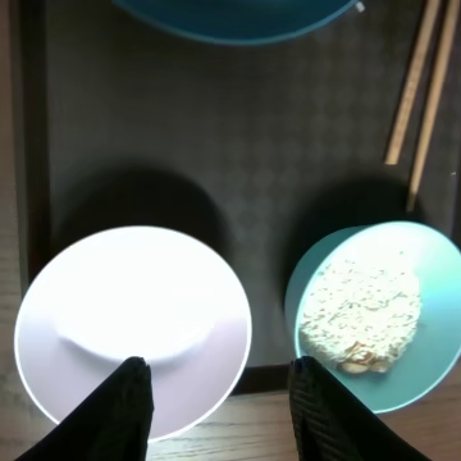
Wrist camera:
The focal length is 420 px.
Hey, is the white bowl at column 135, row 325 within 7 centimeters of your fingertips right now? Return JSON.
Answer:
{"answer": false}
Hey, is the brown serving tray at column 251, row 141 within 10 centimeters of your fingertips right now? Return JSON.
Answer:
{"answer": false}
